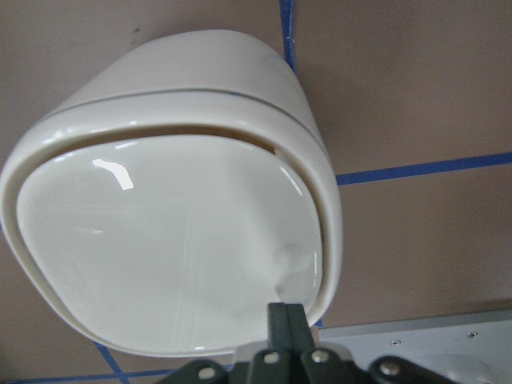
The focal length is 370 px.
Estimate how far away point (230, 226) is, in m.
0.135
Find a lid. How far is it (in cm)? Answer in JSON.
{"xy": [164, 239], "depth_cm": 13.7}
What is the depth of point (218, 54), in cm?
17.1
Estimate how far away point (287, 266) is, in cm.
14.7
